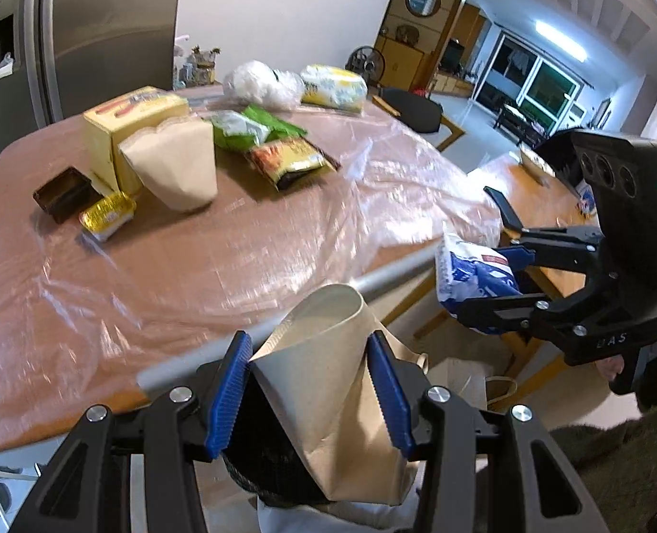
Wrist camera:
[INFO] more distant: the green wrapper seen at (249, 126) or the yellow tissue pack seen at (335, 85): yellow tissue pack
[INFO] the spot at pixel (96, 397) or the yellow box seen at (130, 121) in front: spot at pixel (96, 397)
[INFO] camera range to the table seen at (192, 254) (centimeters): 21
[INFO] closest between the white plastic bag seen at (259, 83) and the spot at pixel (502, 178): white plastic bag seen at (259, 83)
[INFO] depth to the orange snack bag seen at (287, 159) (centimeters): 27
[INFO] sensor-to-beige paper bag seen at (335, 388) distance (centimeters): 10
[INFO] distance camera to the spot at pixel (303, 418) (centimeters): 9
